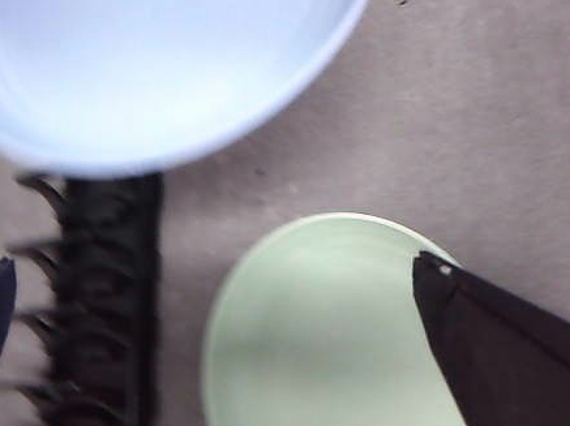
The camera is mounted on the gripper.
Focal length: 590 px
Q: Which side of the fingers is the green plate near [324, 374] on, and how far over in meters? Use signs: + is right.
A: 0.070
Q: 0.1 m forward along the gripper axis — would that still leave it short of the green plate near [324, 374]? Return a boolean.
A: True
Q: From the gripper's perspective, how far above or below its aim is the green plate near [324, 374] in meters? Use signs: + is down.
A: 0.198
